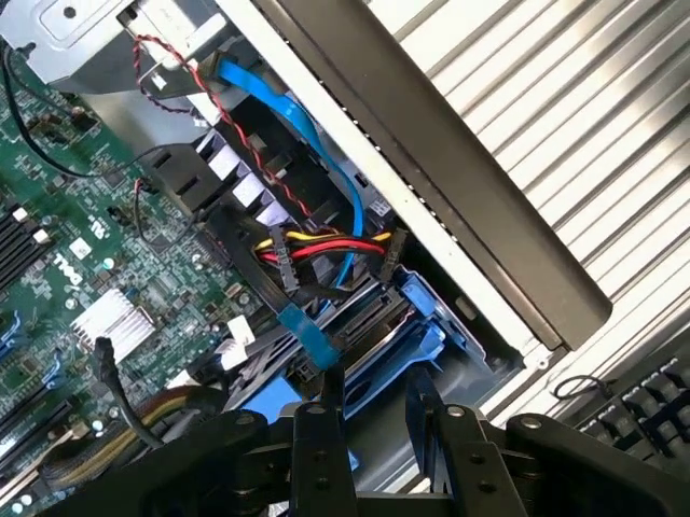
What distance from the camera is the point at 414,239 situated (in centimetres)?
18.3

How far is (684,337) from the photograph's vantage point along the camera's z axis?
348mm

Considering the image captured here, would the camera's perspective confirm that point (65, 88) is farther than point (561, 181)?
No

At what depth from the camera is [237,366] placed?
27.0 centimetres

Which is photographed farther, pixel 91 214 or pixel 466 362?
pixel 91 214

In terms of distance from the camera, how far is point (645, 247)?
0.355m

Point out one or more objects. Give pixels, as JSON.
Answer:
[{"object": "disk", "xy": [380, 351]}, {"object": "blue ribbon cable", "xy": [292, 117]}]

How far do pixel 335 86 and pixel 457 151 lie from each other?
5.6cm

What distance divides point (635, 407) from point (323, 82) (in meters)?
0.344

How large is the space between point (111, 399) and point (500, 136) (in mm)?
374

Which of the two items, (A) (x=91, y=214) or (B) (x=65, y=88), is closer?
(B) (x=65, y=88)

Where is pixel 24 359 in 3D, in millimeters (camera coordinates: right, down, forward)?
(-245, 73, 320)

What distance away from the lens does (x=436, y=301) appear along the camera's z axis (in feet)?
0.639

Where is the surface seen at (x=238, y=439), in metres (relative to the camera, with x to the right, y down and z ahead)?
(-0.023, 0.039, 0.093)

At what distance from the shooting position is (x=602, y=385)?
348 mm

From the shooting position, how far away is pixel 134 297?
0.322 metres

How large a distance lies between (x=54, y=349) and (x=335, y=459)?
323mm

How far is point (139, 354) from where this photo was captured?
32.5 cm
